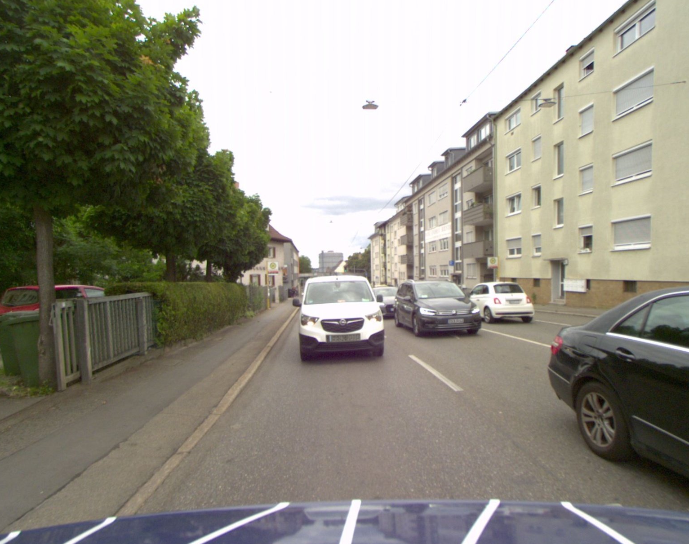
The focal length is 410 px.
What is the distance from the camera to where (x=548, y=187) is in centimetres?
2343

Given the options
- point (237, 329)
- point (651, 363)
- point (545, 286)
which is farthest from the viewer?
point (545, 286)

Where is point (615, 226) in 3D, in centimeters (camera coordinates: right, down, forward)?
(1231, -202, 1829)

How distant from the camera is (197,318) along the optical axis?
35.8 feet

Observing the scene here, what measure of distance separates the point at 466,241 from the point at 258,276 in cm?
2017

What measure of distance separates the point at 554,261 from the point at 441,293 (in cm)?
1341

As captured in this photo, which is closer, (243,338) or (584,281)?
(243,338)

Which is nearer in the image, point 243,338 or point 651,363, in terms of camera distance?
point 651,363

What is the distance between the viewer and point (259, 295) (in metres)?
24.4

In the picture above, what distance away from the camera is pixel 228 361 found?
9006 millimetres

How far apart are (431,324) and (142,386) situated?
709cm

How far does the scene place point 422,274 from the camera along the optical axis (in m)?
52.3

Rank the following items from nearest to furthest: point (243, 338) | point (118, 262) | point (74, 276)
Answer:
point (243, 338)
point (74, 276)
point (118, 262)

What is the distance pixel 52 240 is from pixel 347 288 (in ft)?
37.9

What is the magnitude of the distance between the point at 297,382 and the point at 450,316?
531 cm

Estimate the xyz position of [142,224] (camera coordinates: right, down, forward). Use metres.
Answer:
(-3.99, -0.92, 8.34)

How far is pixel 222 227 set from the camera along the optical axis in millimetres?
10041

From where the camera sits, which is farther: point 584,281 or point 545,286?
point 545,286

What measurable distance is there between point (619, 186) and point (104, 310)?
20.1m

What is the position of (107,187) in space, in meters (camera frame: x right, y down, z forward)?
(-2.91, -1.03, 5.23)

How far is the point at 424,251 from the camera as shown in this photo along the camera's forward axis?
168 feet

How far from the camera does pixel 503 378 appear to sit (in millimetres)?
6531

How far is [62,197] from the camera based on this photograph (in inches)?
208
